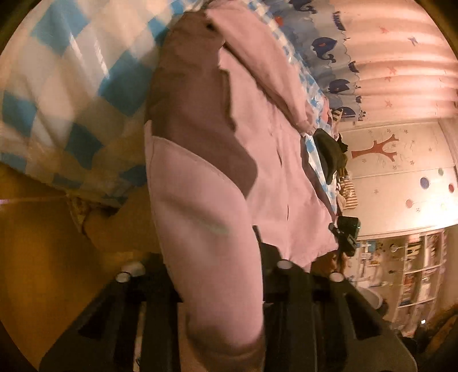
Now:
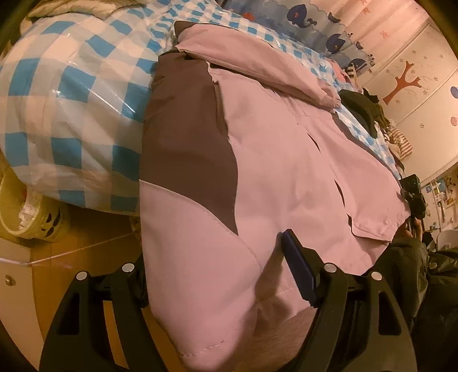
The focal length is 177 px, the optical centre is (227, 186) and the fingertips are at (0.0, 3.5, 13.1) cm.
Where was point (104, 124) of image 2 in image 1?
[70, 91]
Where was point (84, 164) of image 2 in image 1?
[33, 135]
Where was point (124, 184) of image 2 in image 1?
[73, 168]
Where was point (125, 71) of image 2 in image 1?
[131, 28]
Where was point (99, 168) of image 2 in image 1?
[48, 143]
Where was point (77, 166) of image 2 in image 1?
[25, 134]
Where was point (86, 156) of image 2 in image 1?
[38, 126]
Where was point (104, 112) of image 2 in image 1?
[74, 78]
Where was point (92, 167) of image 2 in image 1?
[40, 140]
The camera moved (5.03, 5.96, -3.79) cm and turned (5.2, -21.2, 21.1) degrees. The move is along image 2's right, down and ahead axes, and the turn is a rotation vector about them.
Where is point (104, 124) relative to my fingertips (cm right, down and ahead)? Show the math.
In image 1: (70, 91)
Lens distortion: too large to triangulate
Estimated depth ≈ 18.7 cm
Right of the camera ≈ -16.9 cm
Down from the camera ≈ -8.6 cm
Offset = (right, down, depth) − fingertips = (-16.9, -8.6, 18.7) − (0.0, 3.5, 13.1) = (-16.9, -12.1, 5.6) cm
Between the fingers? no
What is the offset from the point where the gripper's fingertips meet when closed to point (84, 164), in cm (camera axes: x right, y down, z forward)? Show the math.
In image 1: (33, 135)
Lens distortion: too large to triangulate
Estimated depth ≈ 20.1 cm
Right of the camera ≈ -21.7 cm
Down from the camera ≈ -3.3 cm
Offset = (right, down, depth) − fingertips = (-21.7, -3.3, 20.1) − (0.0, 3.5, 13.1) = (-21.7, -6.8, 7.0) cm
Between the fingers? no
